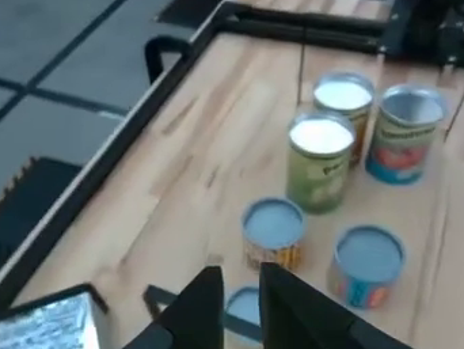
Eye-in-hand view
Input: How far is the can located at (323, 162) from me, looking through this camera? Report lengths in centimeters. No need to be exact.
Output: 44 centimeters
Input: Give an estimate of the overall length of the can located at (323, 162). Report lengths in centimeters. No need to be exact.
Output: 11 centimeters
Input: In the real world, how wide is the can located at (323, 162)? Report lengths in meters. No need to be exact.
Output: 0.06 meters
